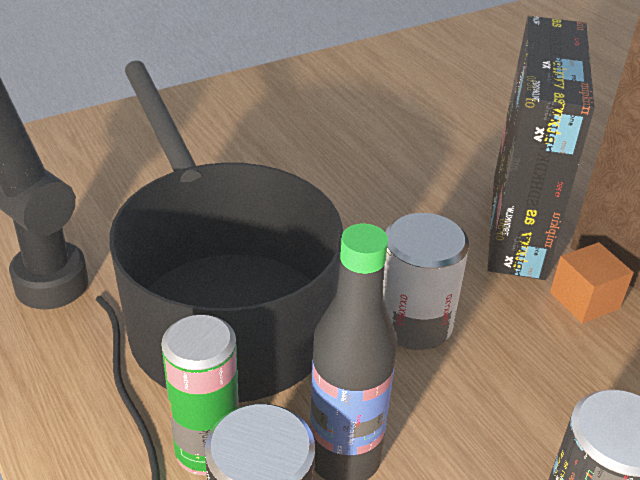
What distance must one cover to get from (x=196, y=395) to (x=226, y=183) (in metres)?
0.27

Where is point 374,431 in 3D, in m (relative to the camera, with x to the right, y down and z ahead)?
(0.041, 0.144, 0.639)

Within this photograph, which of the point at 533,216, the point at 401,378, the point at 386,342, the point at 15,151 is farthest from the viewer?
the point at 533,216

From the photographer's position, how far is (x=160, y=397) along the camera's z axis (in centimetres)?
73.4

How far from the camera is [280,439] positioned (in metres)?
0.57

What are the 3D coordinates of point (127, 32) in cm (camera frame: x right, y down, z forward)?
(-66.8, -72.0, 294.3)

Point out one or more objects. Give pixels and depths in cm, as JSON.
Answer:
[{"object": "box", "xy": [540, 146], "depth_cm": 77.0}]

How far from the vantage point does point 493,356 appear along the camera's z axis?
78.5 centimetres

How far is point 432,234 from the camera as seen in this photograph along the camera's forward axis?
0.74m

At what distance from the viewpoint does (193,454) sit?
0.66 metres

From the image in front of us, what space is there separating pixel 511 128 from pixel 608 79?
1.390 feet

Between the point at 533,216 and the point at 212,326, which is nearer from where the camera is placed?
the point at 212,326

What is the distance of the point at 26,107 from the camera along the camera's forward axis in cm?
254.9

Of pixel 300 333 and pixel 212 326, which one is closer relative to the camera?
pixel 212 326

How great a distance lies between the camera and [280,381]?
73.3 cm

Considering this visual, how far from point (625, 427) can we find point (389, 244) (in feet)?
0.81

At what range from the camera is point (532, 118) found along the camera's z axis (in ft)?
2.47

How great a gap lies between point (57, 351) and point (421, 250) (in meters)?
0.34
